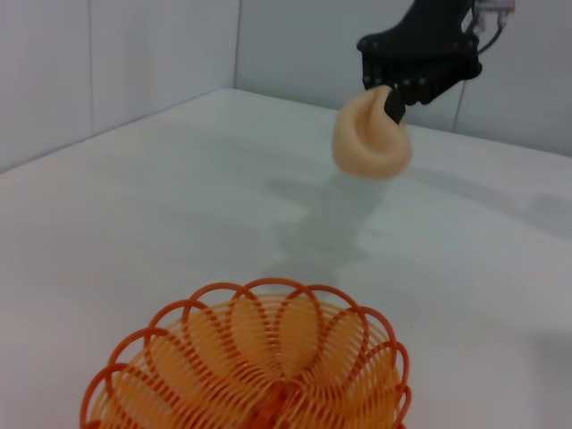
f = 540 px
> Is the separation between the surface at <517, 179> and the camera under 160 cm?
yes
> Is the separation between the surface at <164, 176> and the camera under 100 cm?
yes
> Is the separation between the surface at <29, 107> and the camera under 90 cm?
yes
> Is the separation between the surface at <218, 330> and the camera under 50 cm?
yes
